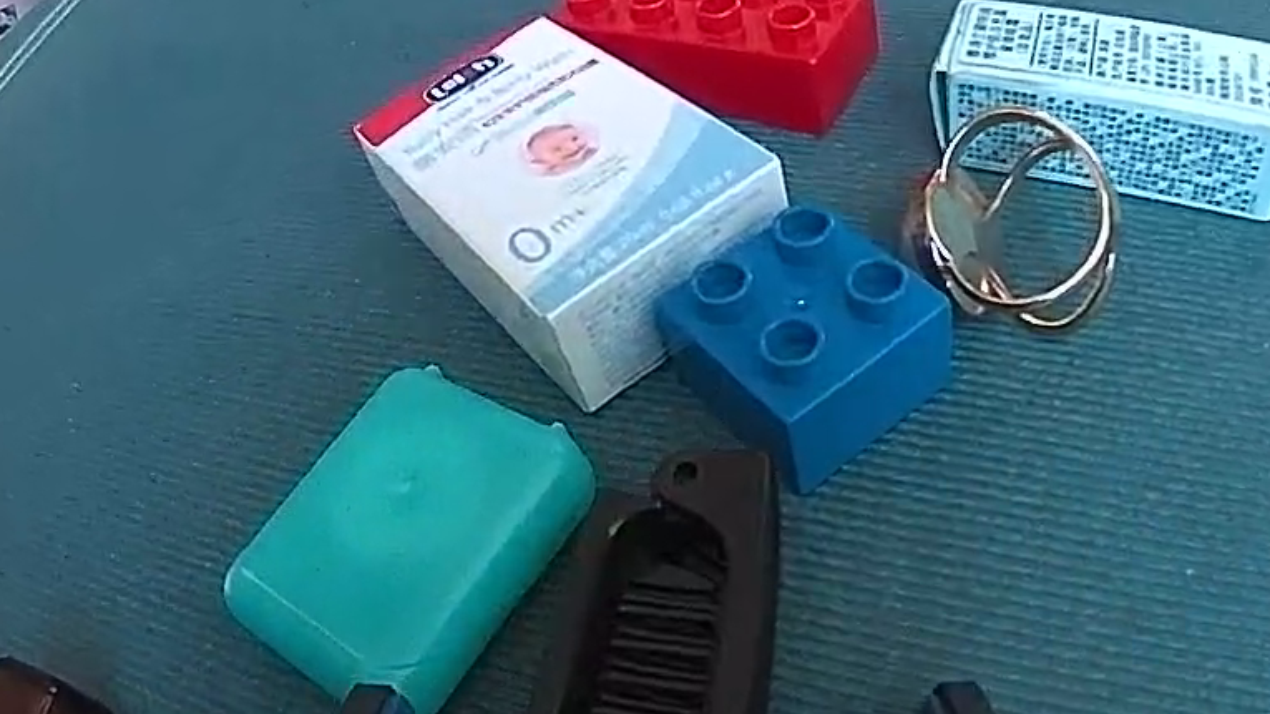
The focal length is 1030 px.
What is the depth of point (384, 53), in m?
0.252
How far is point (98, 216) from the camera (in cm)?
24.0
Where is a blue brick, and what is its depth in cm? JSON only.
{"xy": [805, 332], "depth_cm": 13.7}
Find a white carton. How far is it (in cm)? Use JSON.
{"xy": [1182, 115], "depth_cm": 14.7}
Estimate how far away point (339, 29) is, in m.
0.268
